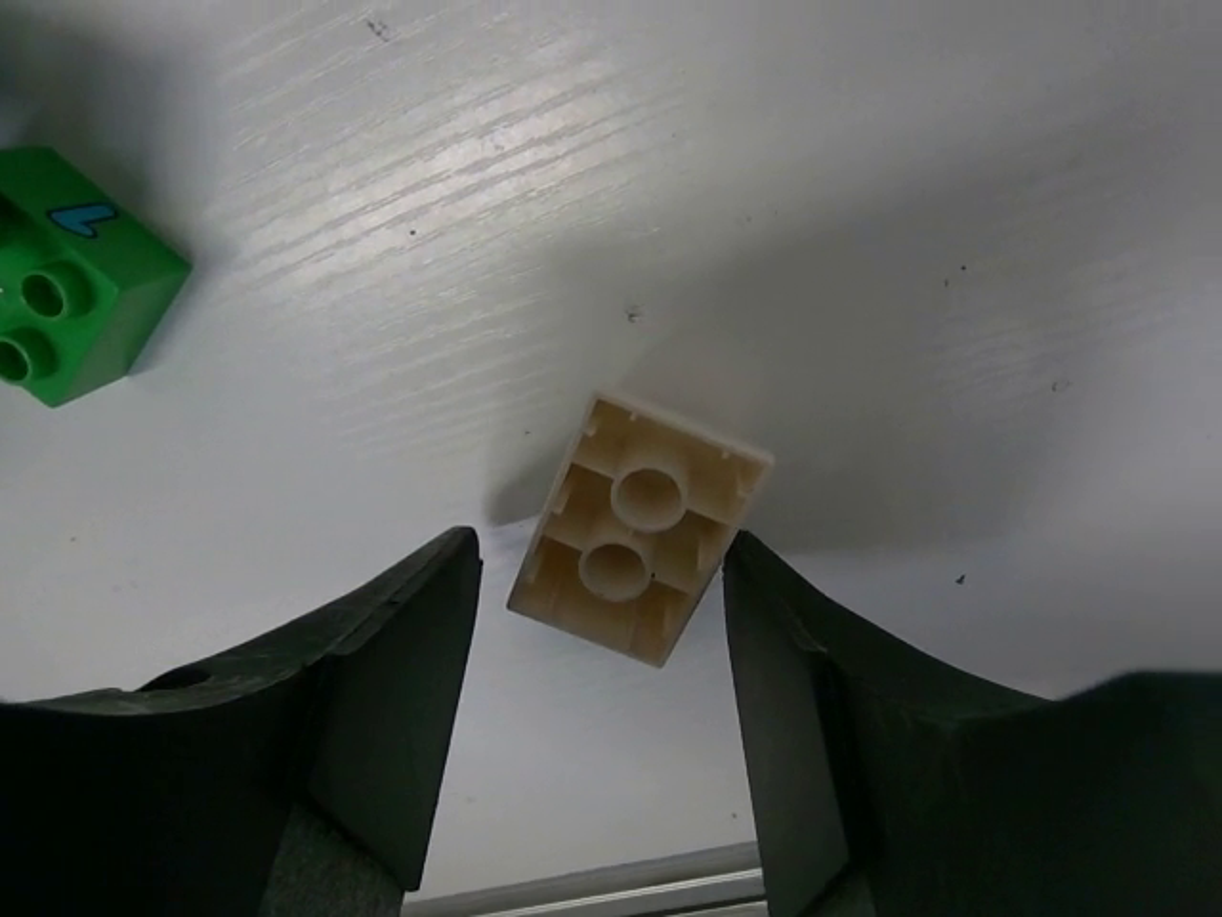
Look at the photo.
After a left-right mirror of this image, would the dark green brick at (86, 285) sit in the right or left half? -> Right
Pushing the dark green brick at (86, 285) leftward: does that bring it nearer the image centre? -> No
